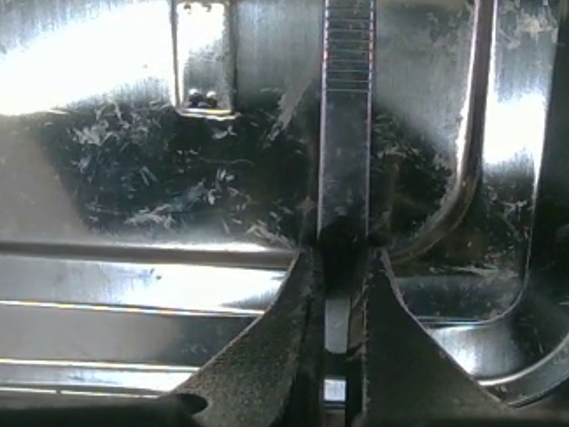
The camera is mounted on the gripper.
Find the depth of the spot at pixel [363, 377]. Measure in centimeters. 8.1 centimeters.
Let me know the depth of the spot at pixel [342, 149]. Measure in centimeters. Somewhere near 13.7 centimeters.
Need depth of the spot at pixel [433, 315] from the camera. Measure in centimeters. I'd say 14.9 centimeters.
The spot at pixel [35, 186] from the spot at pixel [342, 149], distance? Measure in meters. About 0.064 meters apart.
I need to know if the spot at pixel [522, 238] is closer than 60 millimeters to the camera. No.
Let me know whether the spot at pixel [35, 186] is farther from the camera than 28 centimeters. No.
